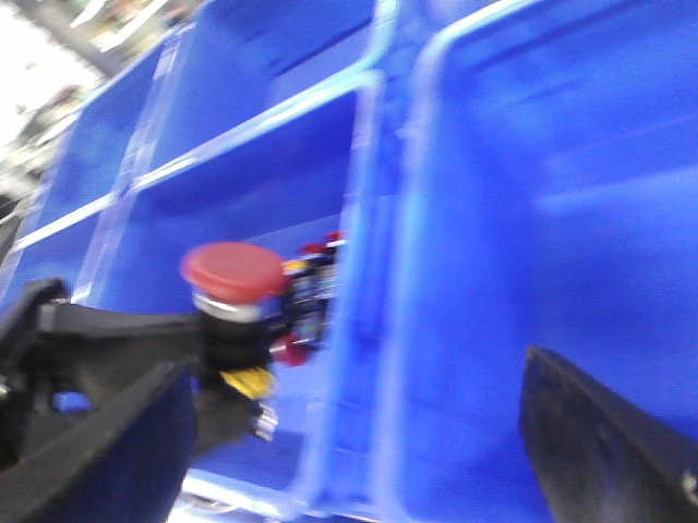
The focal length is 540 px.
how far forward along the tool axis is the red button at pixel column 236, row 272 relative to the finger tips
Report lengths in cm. 8 centimeters
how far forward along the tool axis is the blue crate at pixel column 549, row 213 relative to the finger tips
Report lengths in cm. 33 centimeters
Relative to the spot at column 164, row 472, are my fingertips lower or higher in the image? higher
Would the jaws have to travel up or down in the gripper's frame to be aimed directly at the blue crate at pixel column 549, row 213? down
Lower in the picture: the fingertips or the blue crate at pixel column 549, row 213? the fingertips
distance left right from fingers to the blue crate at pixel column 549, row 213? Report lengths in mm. 163 millimeters to the right
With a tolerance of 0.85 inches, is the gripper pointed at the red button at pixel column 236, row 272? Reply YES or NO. NO
